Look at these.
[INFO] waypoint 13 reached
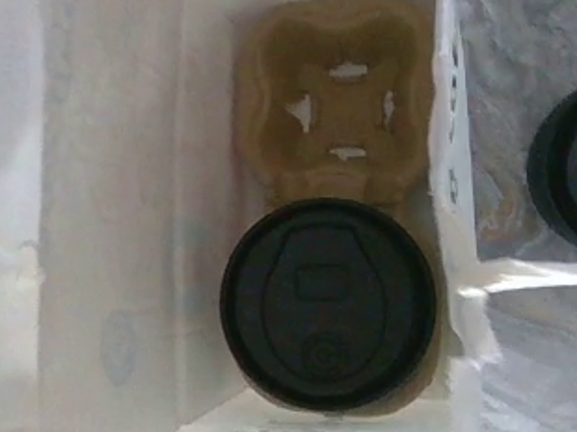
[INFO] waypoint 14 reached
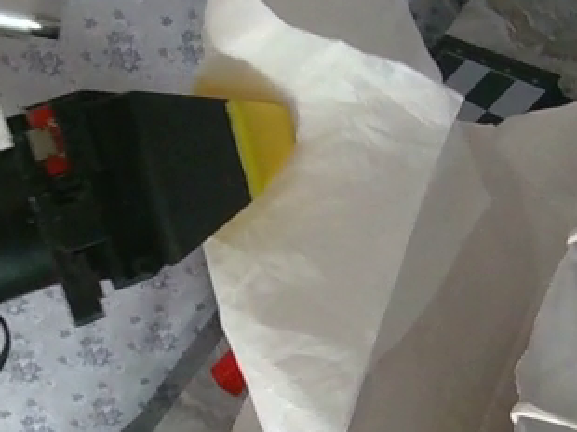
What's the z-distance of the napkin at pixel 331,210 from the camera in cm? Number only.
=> 26.5
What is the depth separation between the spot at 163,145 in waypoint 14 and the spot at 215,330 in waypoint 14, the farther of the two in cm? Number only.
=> 68.4
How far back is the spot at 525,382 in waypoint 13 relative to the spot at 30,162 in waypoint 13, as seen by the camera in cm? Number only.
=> 21.4
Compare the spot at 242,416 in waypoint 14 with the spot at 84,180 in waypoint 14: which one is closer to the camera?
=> spot at 84,180 in waypoint 14
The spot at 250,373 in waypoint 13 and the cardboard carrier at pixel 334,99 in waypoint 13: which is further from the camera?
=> cardboard carrier at pixel 334,99 in waypoint 13
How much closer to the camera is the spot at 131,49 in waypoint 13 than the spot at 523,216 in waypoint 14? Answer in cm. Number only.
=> 6.4
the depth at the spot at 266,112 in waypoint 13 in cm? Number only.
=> 38.0
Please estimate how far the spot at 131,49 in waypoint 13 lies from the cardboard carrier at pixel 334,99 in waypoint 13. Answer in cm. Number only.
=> 17.2
